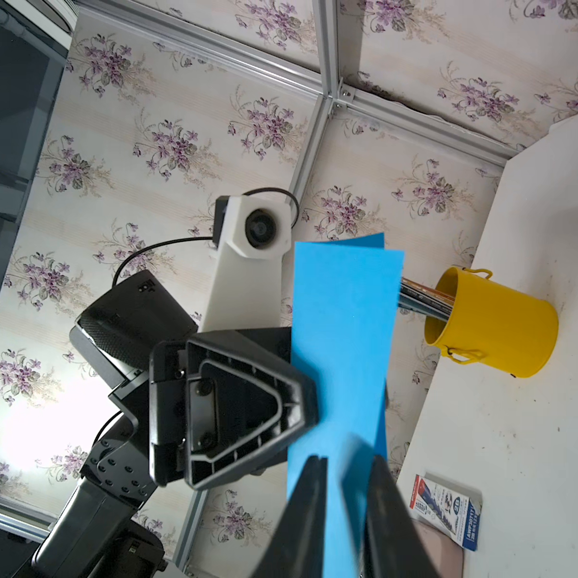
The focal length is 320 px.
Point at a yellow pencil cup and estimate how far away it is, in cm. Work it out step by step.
Pixel: (500, 330)
Endpoints: (451, 310), (555, 342)
Apparent span = sqrt((555 - 451)^2 + (342 - 310)^2) = 109 px
Real span: about 11.6 cm
Depth = focal length * real span / apparent span = 320 * 11.6 / 109 = 34.1 cm
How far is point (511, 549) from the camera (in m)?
0.313
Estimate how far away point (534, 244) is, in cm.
45.0
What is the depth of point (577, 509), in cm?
26.0
